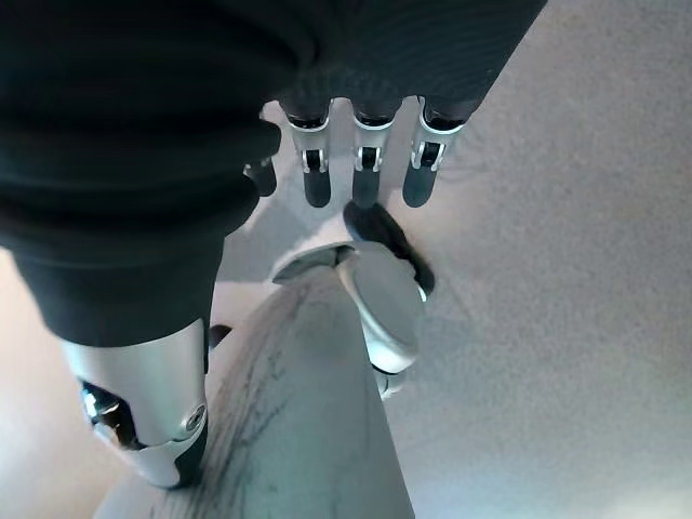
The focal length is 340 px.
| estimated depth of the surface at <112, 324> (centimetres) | 7 |
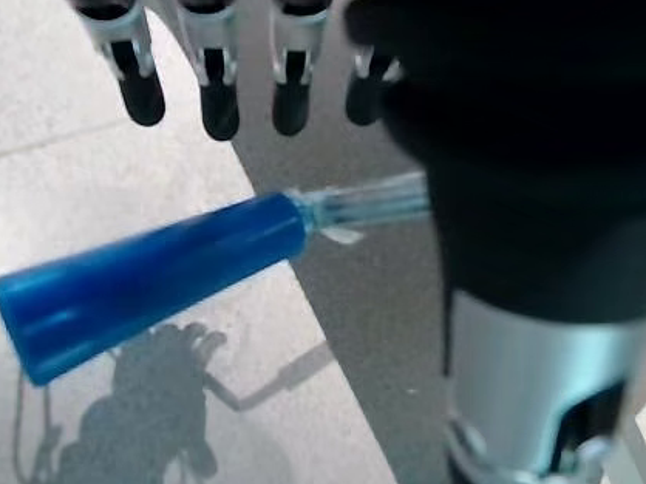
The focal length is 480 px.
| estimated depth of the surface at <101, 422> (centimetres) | 38 |
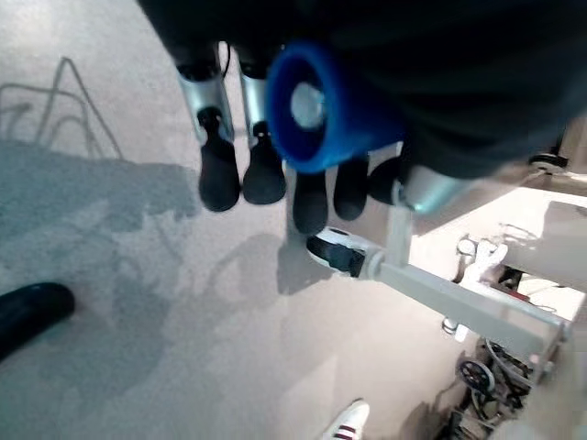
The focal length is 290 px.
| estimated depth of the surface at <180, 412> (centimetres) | 55 |
